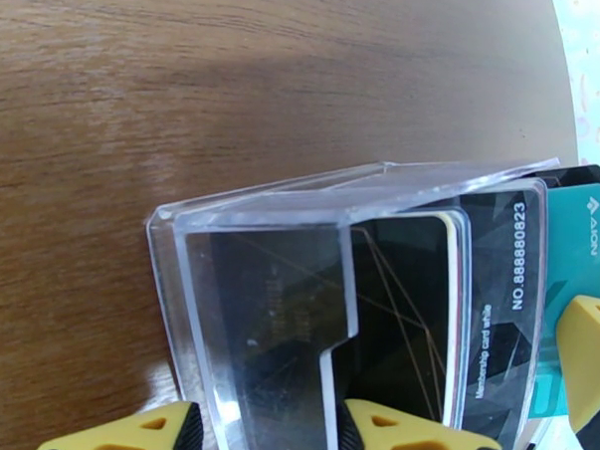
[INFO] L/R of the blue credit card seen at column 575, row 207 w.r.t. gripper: Right
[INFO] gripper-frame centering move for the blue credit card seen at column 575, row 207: Right: 0.09 metres; up: 0.04 metres
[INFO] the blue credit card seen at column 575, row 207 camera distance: 0.10 metres
